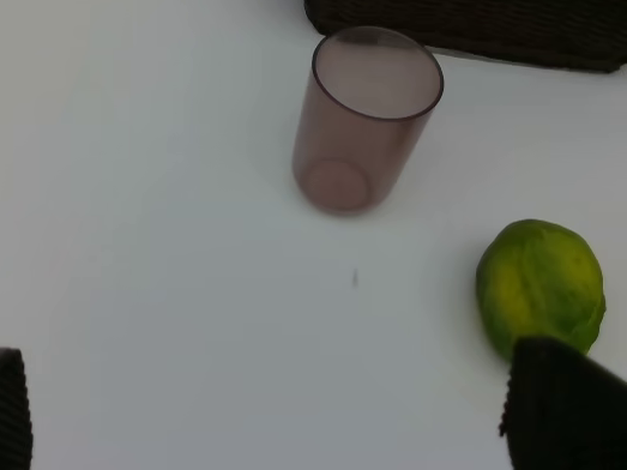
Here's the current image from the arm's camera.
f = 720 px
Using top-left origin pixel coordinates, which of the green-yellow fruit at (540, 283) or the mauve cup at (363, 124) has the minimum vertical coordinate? the mauve cup
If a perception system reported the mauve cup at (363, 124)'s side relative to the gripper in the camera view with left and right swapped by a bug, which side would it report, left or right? left
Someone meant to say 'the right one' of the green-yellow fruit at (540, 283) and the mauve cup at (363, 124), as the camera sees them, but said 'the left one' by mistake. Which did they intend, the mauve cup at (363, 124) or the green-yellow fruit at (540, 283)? the green-yellow fruit
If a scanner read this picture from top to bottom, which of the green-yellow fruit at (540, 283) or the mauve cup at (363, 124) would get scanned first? the mauve cup
